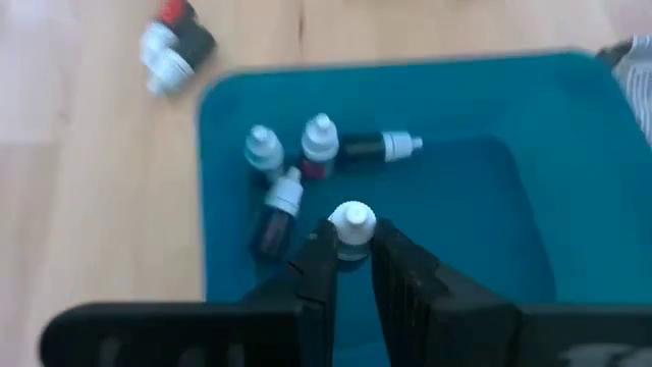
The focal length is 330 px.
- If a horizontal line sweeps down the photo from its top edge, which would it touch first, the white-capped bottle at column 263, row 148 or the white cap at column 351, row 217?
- The white-capped bottle
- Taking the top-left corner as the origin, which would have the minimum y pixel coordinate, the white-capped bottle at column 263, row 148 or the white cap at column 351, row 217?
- The white-capped bottle
